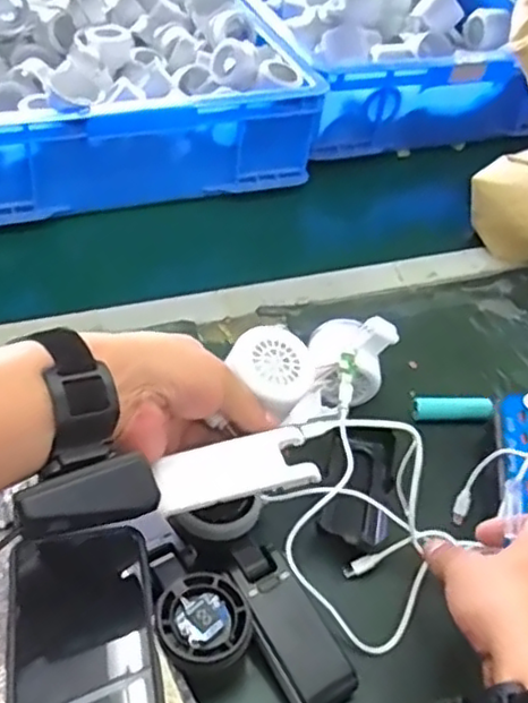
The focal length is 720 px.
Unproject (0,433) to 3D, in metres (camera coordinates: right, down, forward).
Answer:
(-0.124, 0.038, 0.336)

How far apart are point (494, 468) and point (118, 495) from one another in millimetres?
295

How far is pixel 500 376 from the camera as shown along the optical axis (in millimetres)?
672

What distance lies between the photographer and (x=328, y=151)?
34.89 inches

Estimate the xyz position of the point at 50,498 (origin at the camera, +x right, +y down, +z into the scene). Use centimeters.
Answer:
(-10.6, 7.3, 35.4)

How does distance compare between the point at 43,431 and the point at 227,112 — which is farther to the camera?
the point at 227,112

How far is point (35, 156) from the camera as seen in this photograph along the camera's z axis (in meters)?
0.70

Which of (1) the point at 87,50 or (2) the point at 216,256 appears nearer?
(1) the point at 87,50

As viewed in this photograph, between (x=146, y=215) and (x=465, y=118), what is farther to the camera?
(x=465, y=118)

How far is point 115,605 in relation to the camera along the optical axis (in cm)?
46.9

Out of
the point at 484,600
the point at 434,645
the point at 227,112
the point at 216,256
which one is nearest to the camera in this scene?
the point at 484,600

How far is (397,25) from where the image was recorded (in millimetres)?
1090

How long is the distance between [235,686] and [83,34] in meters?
0.70

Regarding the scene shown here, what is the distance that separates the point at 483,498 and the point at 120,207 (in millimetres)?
490

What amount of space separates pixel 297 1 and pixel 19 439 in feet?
3.32

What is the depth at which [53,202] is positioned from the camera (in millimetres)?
749

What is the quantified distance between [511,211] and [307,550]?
419 millimetres

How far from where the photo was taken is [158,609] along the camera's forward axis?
1.373 feet

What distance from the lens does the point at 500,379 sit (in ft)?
2.19

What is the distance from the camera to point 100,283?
0.82m

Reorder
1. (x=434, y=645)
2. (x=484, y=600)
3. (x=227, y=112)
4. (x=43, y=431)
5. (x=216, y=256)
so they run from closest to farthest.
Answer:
(x=43, y=431)
(x=484, y=600)
(x=434, y=645)
(x=227, y=112)
(x=216, y=256)

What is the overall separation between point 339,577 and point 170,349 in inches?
8.26

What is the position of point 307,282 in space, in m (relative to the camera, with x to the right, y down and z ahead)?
(0.043, -0.069, 0.724)
